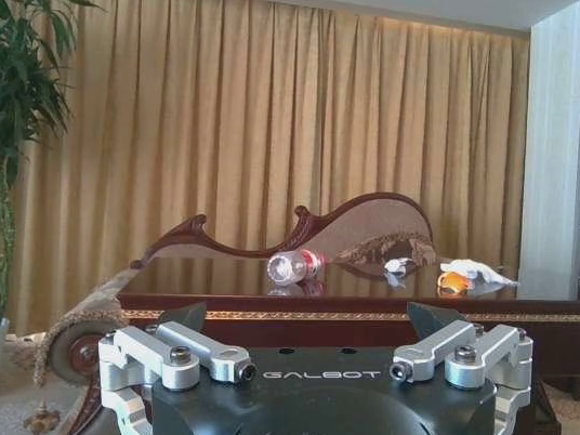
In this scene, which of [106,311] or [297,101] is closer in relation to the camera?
[106,311]

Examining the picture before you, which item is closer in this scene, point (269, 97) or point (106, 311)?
point (106, 311)

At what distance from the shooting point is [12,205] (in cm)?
252.9

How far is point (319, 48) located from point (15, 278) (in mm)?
2454

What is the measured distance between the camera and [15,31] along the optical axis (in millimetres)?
2010

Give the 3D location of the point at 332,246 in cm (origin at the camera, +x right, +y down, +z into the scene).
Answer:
(23.5, 15.7, 237.0)

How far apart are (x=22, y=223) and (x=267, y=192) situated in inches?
60.51

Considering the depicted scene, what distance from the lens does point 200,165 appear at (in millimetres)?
2807

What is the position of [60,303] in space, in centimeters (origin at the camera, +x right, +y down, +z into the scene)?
(-143.2, 53.5, 262.8)

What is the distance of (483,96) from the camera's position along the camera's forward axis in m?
3.25

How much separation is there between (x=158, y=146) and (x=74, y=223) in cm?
71.6

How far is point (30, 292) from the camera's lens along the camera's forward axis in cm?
258.9

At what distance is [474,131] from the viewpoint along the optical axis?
3231 millimetres

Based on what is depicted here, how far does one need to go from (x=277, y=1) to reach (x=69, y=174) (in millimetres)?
1780

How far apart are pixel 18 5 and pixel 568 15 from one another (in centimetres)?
322.4

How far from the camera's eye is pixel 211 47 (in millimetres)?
2797

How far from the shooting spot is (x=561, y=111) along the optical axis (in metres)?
2.54

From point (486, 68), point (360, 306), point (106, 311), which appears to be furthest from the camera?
point (486, 68)

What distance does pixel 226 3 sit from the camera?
2808 mm

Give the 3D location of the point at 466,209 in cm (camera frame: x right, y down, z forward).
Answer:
(130.3, -6.1, 314.5)

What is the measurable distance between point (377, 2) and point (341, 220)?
1.45m

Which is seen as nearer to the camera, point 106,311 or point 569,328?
point 569,328

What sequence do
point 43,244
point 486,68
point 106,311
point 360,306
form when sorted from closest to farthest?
point 360,306, point 106,311, point 43,244, point 486,68
